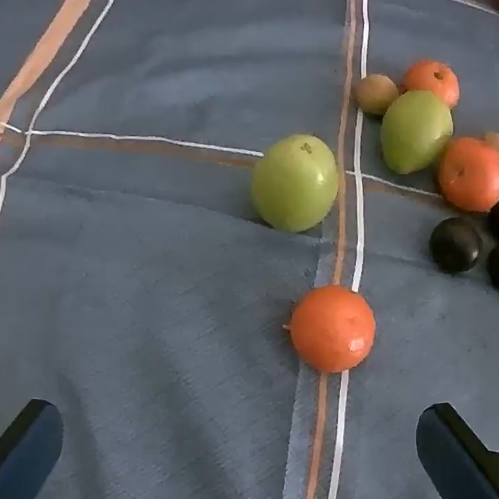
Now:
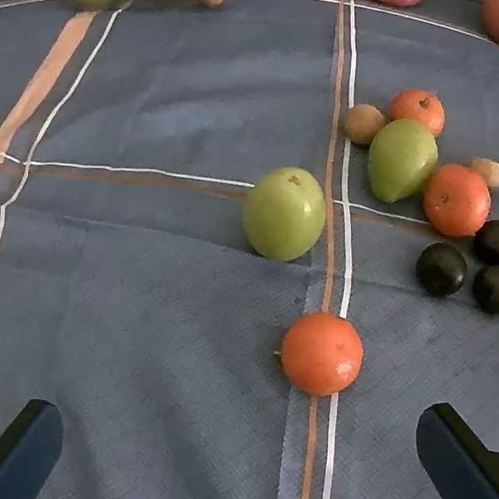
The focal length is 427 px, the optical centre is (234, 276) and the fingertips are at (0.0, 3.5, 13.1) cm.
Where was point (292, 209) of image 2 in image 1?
[303, 178]
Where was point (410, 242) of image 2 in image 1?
[423, 216]
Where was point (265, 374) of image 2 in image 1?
[272, 348]
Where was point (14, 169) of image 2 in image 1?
[15, 140]
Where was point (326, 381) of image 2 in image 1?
[337, 357]
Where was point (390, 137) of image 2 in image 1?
[404, 108]
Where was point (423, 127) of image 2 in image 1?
[438, 99]
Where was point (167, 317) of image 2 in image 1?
[171, 291]
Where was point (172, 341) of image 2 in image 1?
[176, 316]
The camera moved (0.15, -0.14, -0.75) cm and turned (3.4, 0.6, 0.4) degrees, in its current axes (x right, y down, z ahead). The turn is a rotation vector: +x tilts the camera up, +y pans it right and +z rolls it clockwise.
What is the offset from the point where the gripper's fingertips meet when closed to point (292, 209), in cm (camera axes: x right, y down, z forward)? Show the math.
In image 1: (303, 178)
Lens distortion: small
Corrected for the turn = (303, 178) rotated by (-3.4, -0.6, -0.4) degrees = (297, 204)
Parallax in x = 297 − 292 = 5 px, too small to triangulate
Estimated depth ≈ 18.1 cm
Right of the camera = (x − centre x) × depth / focal length = (292 − 234) × 18.1 / 427 = 2.5 cm
Down from the camera = (y − centre y) × depth / focal length = (209 − 276) × 18.1 / 427 = -2.8 cm
From the fingertips = (right, down, depth) − fingertips = (2.5, -2.8, 18.1) − (0.0, 3.5, 13.1) = (2.5, -6.3, 5.0) cm
Between the fingers? no
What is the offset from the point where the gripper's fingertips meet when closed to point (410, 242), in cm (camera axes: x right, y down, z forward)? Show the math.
In image 1: (423, 216)
Lens distortion: too large to triangulate
Estimated depth ≈ 21.8 cm
Right of the camera ≈ 9.5 cm
Down from the camera ≈ -1.8 cm
From the fingertips = (right, down, depth) − fingertips = (9.5, -1.8, 21.8) − (0.0, 3.5, 13.1) = (9.5, -5.3, 8.7) cm
Between the fingers? no
